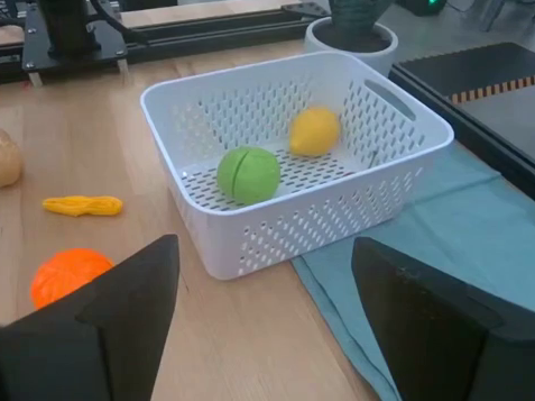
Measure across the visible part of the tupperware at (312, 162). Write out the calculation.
True size ≈ 16.4 cm
Edge pixels: (275, 59), (340, 238)
Size in pixels = √((340 - 275)² + (238 - 59)²) = 190 px
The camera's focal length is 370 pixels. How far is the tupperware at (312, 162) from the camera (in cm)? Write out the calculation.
Depth = focal length · true size / size in pixels = 370 · 16.4 / 190 = 31.9 cm
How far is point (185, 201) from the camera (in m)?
0.21
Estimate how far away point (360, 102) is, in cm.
33.0
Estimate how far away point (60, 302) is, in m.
0.07
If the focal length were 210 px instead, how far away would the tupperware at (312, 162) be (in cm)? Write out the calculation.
Depth = focal length · true size / size in pixels = 210 · 16.4 / 190 = 18.1 cm
